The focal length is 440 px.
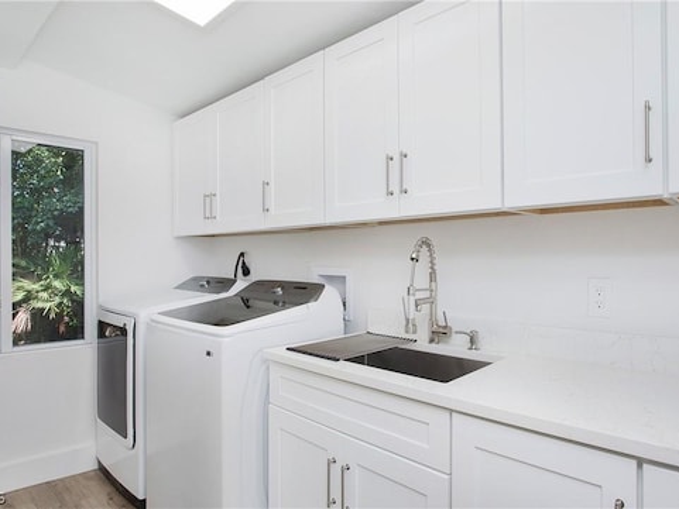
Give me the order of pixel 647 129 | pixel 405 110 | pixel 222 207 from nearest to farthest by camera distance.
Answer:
pixel 647 129
pixel 405 110
pixel 222 207

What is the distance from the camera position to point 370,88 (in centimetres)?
176

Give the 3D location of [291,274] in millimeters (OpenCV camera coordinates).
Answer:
(-278, 118, 2660)

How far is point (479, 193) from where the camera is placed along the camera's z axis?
1.41 metres

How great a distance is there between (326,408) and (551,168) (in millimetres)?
1058

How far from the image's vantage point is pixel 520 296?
1.64m

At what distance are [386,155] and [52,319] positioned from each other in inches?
91.7

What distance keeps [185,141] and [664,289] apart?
274 cm

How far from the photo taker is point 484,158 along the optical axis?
1.40 meters

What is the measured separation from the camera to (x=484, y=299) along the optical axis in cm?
174

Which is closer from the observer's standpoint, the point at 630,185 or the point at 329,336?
the point at 630,185

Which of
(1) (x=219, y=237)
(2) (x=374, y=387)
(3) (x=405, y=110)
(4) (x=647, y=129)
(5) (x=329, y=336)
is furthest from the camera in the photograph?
(1) (x=219, y=237)

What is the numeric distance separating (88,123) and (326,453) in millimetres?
2522

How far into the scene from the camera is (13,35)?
2259 millimetres

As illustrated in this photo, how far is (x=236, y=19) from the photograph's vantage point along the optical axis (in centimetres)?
206

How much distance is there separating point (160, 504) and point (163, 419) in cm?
40

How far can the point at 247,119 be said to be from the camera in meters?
2.42

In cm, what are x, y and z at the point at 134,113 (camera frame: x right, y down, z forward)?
(-134, -93, 304)

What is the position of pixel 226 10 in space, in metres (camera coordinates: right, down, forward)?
(-0.49, -1.07, 1.99)

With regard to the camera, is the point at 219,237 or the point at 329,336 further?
the point at 219,237

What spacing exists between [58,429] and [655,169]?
324 centimetres

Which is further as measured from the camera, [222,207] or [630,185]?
[222,207]

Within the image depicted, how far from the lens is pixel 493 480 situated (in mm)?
1079
